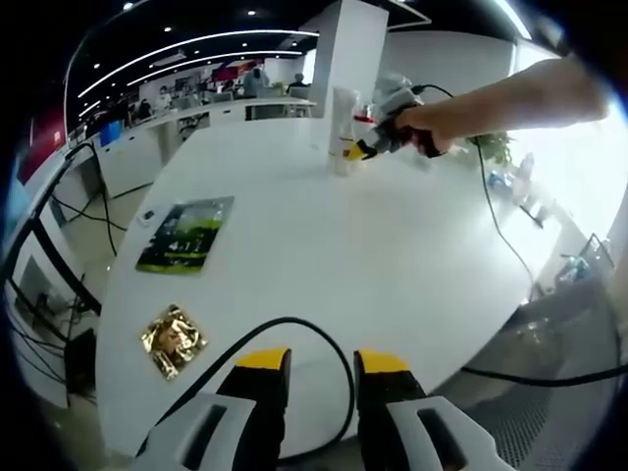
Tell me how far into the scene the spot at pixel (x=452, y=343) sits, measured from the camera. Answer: 17.7 cm
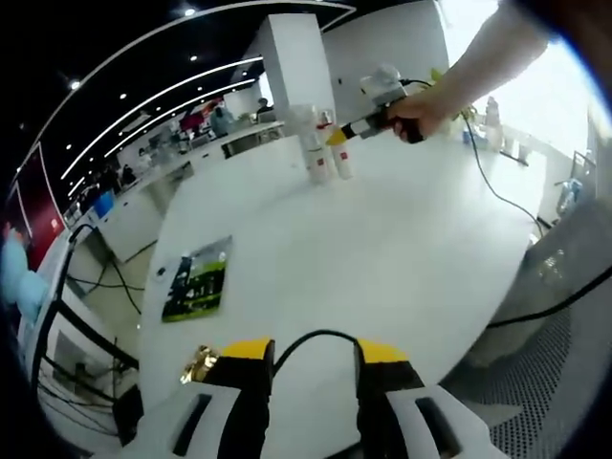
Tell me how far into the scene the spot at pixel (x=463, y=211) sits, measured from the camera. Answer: 28.2 cm
